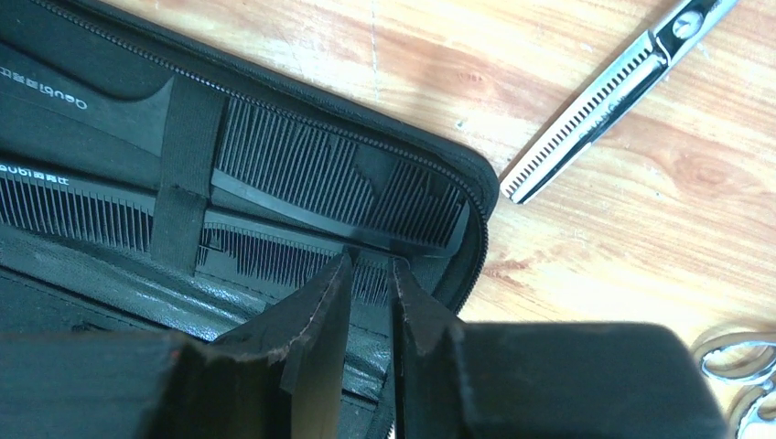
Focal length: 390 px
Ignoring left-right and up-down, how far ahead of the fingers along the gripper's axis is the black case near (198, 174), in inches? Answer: Something like 0.8 inches.
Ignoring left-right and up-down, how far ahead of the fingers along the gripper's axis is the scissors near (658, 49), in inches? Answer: Something like 1.2 inches.
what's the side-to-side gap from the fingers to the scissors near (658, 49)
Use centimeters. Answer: 8.7 centimeters to the right or so.
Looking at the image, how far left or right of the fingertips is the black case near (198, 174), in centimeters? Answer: It's 6.2 centimeters to the left.
